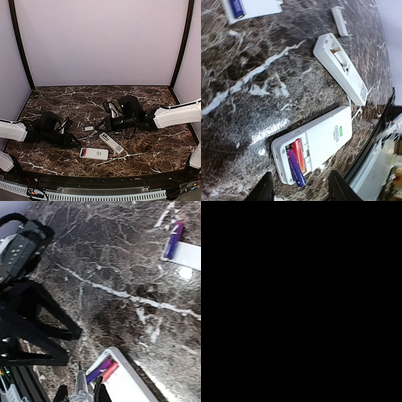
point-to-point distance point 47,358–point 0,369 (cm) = 31
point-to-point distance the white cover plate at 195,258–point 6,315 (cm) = 19
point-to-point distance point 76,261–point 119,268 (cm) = 9
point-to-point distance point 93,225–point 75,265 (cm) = 7
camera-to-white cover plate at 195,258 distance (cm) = 20
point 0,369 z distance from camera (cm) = 43
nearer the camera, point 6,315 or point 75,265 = point 6,315
